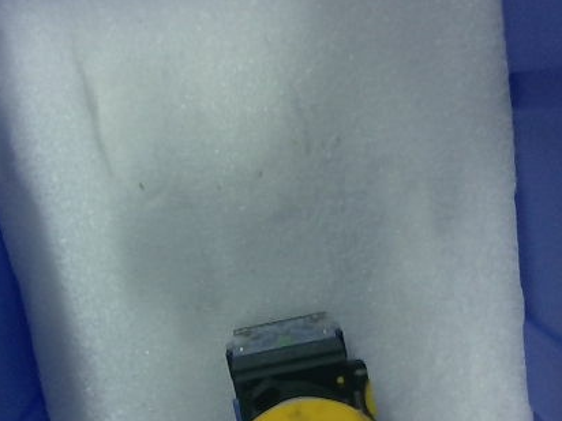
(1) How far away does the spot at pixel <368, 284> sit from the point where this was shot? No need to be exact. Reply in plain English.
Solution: The depth of the spot at pixel <368, 284> is 21 centimeters.
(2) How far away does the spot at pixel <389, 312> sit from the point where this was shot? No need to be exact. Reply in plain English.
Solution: The depth of the spot at pixel <389, 312> is 22 centimeters.
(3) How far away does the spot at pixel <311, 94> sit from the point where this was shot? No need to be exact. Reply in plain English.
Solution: The depth of the spot at pixel <311, 94> is 21 centimeters.
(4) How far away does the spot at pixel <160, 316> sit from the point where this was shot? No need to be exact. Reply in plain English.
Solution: The depth of the spot at pixel <160, 316> is 21 centimeters.
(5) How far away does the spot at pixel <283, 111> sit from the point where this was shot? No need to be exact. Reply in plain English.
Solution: The depth of the spot at pixel <283, 111> is 21 centimeters.
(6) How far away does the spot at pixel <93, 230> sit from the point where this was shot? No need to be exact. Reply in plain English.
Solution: The depth of the spot at pixel <93, 230> is 21 centimeters.
